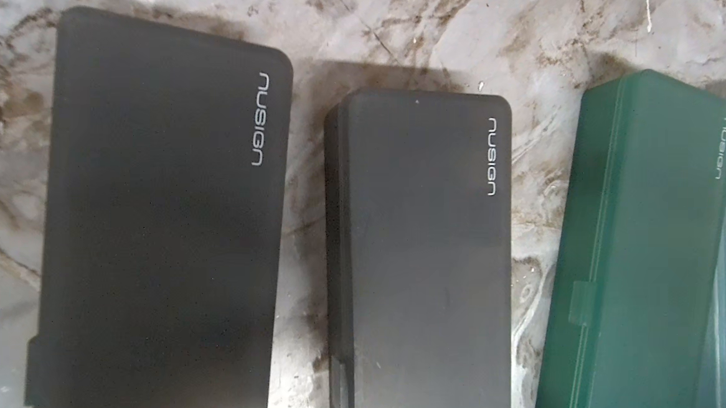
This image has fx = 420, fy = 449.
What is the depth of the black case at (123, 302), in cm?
11.9
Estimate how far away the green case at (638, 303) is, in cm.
19.5
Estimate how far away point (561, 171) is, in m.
0.201
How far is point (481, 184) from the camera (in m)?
0.156
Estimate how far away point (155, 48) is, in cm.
12.1
